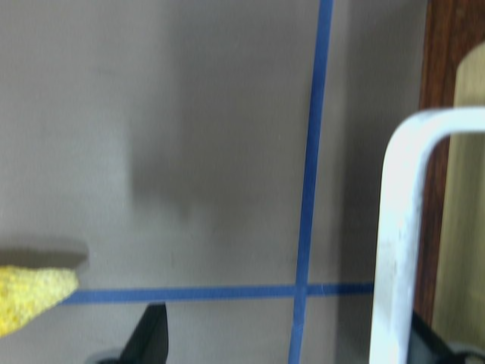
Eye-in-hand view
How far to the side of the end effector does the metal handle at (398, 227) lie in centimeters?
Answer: 5.7 centimetres right
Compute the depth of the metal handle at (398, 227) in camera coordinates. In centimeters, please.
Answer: 15.9 centimetres
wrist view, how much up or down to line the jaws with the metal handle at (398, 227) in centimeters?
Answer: 3.7 centimetres up
